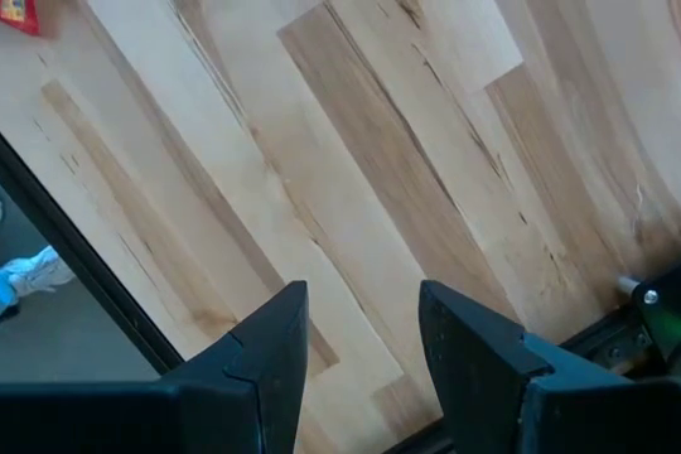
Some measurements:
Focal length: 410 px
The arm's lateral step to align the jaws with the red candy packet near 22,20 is 19.2 cm left.
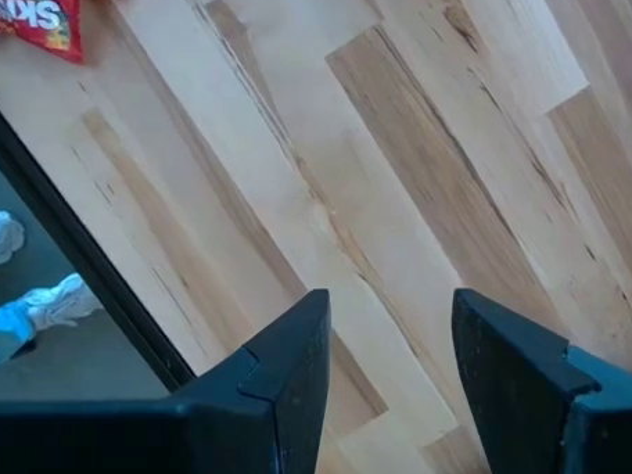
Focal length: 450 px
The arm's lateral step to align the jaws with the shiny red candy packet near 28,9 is 19.0 cm left.
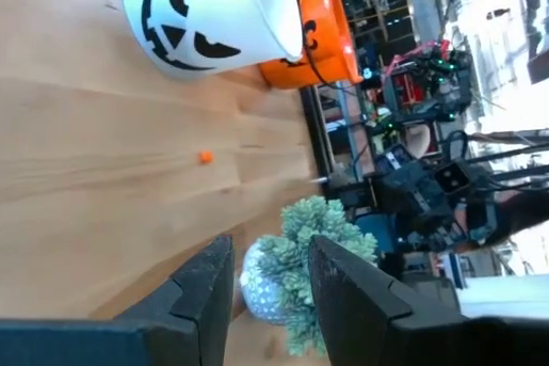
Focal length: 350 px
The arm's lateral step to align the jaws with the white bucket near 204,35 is 4.3 cm left.
